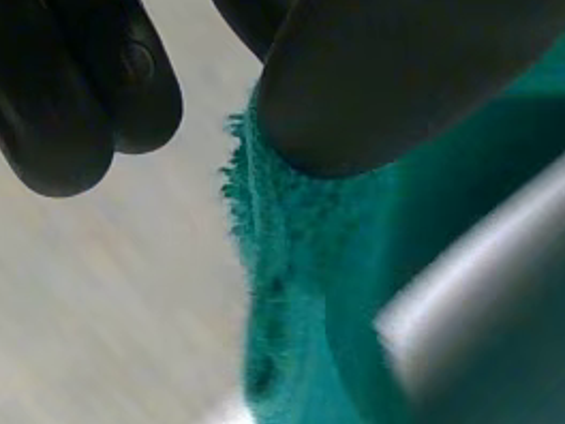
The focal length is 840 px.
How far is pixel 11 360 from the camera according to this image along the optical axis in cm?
58.7

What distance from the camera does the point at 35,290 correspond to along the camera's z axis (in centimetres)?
58.7

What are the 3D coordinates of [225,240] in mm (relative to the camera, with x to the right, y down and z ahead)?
(-43, 21, 618)

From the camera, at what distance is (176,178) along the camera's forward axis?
606 millimetres

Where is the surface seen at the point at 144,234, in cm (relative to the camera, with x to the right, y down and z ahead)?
(-10.0, 1.6, 60.3)

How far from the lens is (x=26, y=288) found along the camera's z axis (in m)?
0.58

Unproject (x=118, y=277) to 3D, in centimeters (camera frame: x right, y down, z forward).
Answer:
(-11.9, 4.7, 60.1)

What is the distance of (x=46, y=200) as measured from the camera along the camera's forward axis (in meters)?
0.58

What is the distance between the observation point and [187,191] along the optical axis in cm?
60.8

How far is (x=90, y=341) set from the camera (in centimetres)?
60.0

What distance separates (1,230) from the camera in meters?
0.58

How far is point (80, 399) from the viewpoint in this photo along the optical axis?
0.60 metres
